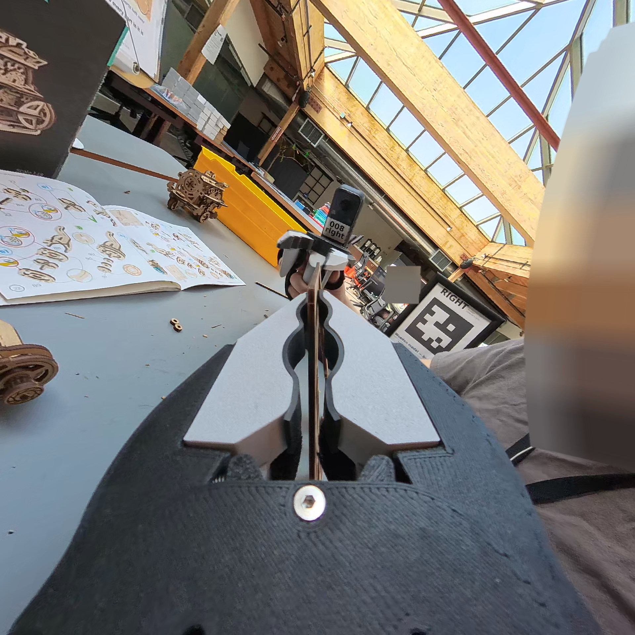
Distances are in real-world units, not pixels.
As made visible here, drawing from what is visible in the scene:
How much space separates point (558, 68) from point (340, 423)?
7094 millimetres

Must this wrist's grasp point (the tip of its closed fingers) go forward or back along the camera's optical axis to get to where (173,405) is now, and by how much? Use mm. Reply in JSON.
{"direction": "back", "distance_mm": 79}

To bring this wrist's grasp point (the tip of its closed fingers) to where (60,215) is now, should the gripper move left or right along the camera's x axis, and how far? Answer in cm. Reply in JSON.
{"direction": "left", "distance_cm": 22.3}

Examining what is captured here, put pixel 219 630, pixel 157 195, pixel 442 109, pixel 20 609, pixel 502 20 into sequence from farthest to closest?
pixel 502 20, pixel 442 109, pixel 157 195, pixel 20 609, pixel 219 630

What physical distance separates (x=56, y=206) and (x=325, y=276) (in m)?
0.266

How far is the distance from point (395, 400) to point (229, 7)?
541.7cm

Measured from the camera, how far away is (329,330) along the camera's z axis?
0.336 ft

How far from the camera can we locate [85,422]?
0.477 ft

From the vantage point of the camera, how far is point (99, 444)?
14.2 centimetres

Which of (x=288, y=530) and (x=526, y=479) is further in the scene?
(x=526, y=479)

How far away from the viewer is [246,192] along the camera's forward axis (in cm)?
59.1

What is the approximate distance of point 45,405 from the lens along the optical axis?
0.454 feet

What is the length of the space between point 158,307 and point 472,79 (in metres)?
6.609

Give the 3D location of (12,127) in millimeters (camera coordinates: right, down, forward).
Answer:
(-255, -159, 223)

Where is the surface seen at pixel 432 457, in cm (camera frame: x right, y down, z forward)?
(2.6, 3.2, 6.1)

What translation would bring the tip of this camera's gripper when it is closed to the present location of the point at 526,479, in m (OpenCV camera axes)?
(0.209, 0.176, 0.113)

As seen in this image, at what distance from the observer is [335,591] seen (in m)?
0.040

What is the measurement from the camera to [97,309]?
0.204 m

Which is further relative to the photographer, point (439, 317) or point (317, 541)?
point (439, 317)

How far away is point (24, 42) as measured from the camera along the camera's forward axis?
19.4 centimetres

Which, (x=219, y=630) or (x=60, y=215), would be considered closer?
(x=219, y=630)

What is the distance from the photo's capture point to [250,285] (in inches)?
17.96

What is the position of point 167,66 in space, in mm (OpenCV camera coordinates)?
(-2731, -4568, 4851)

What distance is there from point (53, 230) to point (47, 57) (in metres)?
0.133

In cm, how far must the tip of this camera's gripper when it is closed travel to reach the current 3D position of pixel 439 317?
84.0

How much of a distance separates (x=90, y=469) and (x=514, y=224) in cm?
545.6

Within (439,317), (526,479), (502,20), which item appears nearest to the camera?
(526,479)
